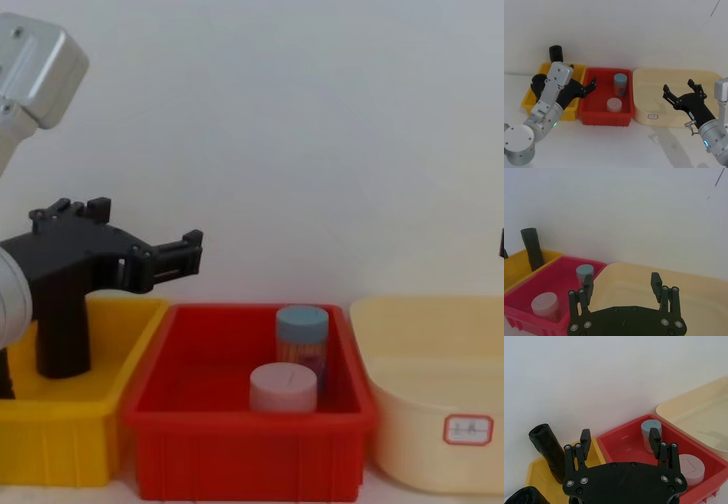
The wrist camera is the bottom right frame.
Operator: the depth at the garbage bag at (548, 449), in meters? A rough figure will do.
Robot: 0.31
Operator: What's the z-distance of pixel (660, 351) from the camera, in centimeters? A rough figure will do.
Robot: 39
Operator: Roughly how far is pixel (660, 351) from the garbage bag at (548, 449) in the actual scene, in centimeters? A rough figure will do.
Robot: 39
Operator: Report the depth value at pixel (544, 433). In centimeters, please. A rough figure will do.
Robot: 29
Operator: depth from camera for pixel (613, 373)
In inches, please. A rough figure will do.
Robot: 14
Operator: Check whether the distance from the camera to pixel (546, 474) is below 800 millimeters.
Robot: Yes
